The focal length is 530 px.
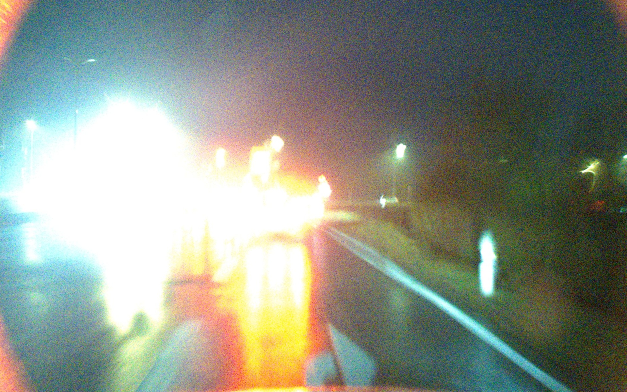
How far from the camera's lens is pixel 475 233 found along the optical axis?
14.8 m

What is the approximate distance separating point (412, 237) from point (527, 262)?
28.0 ft

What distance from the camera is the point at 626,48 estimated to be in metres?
7.42

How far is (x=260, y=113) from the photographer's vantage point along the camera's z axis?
67.1m

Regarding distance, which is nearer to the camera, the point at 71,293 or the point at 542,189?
the point at 71,293

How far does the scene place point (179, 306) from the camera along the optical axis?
23.0 feet

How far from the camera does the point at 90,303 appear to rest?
7.15m

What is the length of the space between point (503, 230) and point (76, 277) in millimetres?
9705

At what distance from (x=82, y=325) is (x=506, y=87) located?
1411 centimetres

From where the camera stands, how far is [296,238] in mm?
16635

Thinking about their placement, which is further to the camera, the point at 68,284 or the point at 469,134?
the point at 469,134

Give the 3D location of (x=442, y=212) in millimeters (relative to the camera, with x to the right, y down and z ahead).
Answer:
(4412, 664, 18803)

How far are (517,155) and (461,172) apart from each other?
3297 mm

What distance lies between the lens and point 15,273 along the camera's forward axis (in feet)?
31.2

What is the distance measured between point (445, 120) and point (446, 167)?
358cm

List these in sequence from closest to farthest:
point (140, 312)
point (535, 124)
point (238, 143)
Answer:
point (140, 312)
point (535, 124)
point (238, 143)

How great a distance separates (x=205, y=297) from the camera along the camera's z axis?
7.54 metres

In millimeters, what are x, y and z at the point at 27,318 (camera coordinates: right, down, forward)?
(-3483, 1434, 6300)

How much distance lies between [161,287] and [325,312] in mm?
2916

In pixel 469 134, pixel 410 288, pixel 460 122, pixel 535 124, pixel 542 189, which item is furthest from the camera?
pixel 460 122

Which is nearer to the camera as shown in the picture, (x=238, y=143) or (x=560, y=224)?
(x=560, y=224)

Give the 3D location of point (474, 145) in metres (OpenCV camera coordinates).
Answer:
(5.15, -1.48, 17.47)

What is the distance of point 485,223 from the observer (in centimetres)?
1470
